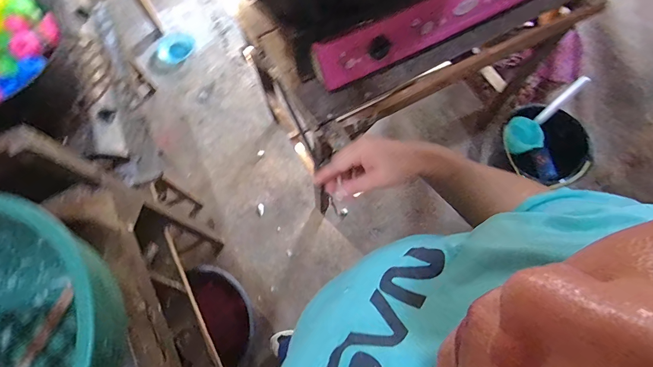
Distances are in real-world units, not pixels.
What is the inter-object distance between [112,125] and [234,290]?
66.4 centimetres

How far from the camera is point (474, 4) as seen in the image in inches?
30.30

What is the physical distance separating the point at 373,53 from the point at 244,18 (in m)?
0.394

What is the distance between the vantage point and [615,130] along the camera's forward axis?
1.429 metres

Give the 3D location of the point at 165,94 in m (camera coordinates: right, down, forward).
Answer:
(-0.766, -0.423, 1.642)

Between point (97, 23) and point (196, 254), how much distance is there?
2.897ft

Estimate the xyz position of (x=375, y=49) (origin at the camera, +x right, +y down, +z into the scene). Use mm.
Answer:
(107, -293, 757)

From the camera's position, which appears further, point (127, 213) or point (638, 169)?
point (638, 169)

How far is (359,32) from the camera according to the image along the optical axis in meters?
0.723

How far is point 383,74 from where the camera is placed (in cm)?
79.2

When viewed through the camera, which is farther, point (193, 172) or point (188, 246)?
point (193, 172)

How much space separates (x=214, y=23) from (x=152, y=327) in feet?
5.315

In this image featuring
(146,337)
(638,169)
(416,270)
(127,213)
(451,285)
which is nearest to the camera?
(451,285)

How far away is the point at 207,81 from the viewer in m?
1.702

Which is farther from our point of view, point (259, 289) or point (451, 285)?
point (259, 289)

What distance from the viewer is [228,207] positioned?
1.465 metres

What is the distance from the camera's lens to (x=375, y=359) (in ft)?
0.921

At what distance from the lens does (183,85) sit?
5.442 ft

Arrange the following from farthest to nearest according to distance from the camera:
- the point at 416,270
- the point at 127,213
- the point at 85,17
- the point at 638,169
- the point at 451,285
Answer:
1. the point at 638,169
2. the point at 85,17
3. the point at 127,213
4. the point at 416,270
5. the point at 451,285

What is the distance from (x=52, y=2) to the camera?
1087 millimetres

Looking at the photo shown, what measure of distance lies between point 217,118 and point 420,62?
1.077m

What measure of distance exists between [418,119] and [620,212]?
4.236 feet

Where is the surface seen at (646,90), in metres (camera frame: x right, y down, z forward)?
(1.396, -0.404, 1.508)
